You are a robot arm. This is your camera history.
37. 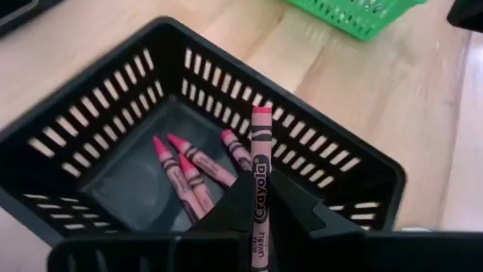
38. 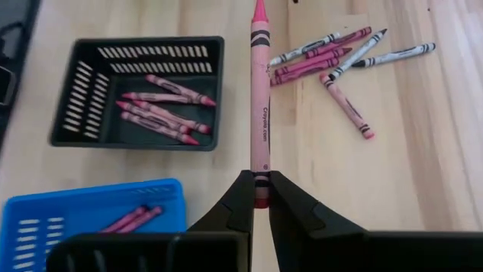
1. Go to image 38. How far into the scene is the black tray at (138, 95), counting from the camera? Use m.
The depth is 0.275 m.
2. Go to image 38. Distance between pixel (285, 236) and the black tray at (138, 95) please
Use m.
About 0.247 m.
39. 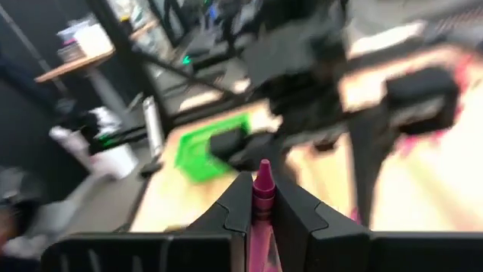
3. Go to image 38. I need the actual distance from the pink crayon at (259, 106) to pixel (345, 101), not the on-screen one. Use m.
About 0.188 m.
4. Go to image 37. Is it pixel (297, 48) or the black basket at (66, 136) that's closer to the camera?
The black basket at (66, 136) is the nearer one.
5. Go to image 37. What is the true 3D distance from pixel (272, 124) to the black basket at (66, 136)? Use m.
I get 0.106 m.
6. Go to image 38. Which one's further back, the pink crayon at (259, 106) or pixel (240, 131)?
Probably pixel (240, 131).
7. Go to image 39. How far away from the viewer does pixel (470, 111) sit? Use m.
0.399 m from the camera.
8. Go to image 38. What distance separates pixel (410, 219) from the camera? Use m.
About 0.231 m.
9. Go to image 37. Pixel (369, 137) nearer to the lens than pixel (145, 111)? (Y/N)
N.
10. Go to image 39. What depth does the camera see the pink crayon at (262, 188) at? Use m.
The camera is 0.089 m from the pink crayon at (262, 188).
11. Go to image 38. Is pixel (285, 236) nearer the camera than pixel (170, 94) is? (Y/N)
Y.
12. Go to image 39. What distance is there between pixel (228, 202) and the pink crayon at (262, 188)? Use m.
approx 0.019 m
